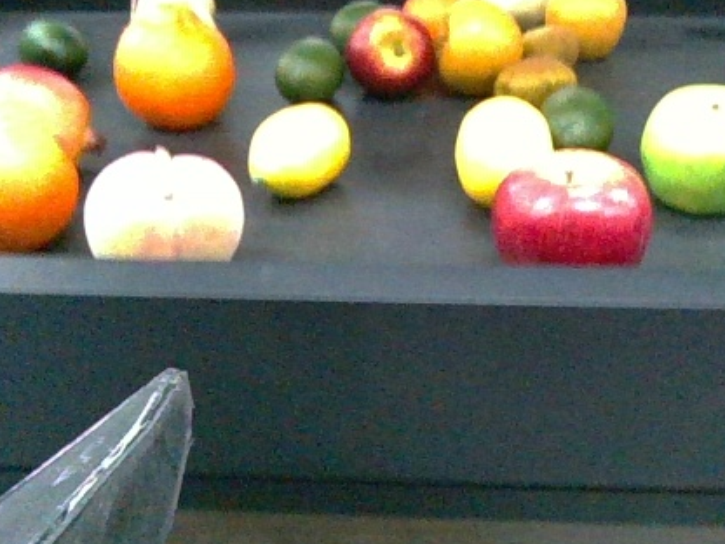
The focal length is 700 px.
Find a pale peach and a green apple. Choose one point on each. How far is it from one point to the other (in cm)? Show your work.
Pale peach: at (164, 208), depth: about 34.7 cm
Green apple: at (708, 149), depth: about 43.0 cm
Difference across the image: about 31.1 cm
Depth difference = 43.0 - 34.7 = 8.3 cm
Straight-line distance = sqrt(difference across the image^2 + depth difference^2) = sqrt(31.1^2 + 8.3^2) = 32.2 cm
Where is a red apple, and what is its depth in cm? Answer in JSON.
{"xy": [572, 208], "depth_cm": 34.9}
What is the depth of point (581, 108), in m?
0.51
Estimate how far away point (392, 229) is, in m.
0.44
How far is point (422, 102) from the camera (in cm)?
63.0
